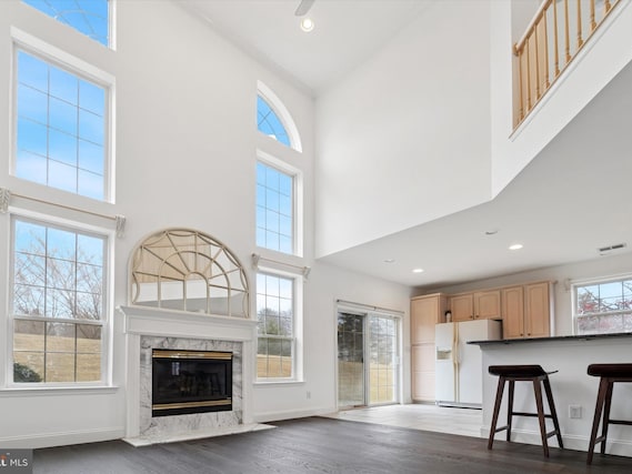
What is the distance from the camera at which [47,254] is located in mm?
4855

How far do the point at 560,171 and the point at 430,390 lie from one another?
19.8ft

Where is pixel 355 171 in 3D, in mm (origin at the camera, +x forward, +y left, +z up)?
(7182, -592, 972)

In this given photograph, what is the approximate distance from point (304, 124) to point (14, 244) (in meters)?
4.75

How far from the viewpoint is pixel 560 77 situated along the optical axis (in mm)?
3611

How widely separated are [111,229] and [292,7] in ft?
11.9

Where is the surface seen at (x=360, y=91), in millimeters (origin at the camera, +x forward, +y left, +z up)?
(7316, -670, 2197)

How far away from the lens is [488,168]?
5.14 meters

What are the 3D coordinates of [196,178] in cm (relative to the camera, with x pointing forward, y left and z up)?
(622, 155, 76)

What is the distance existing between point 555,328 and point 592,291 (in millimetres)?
815

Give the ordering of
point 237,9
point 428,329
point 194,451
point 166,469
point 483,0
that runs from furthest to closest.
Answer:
point 428,329, point 237,9, point 483,0, point 194,451, point 166,469

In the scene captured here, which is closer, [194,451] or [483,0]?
[194,451]

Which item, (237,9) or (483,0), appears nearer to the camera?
(483,0)

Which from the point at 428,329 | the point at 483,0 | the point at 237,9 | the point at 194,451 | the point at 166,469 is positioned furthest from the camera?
the point at 428,329

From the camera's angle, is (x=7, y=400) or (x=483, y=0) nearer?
(x=7, y=400)

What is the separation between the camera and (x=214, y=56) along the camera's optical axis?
670cm

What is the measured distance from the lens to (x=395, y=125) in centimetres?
655

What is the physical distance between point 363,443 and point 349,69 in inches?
211

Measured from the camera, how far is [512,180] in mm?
4555

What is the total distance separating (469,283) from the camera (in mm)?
9610

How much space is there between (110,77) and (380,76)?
362cm

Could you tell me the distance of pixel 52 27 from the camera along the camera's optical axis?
16.6ft

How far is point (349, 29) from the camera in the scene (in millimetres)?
6724
